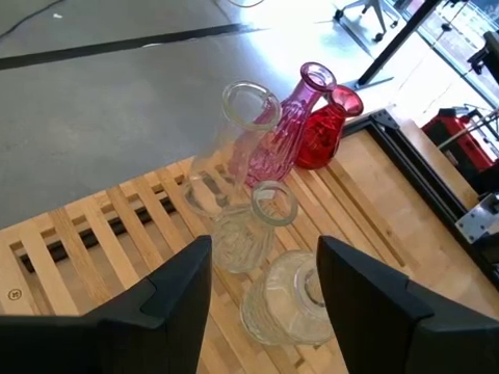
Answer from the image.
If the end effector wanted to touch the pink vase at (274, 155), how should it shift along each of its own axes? Go 34mm right, 33mm down and 257mm forward.
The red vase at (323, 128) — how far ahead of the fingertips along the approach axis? 296mm more.
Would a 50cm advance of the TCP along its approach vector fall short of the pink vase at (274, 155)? no
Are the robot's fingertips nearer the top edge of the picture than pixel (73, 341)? Yes.
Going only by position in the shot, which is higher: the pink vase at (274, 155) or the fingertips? In the shot, the pink vase at (274, 155) appears higher than the fingertips.
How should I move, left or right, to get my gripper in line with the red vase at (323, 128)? Right for the red vase at (323, 128).
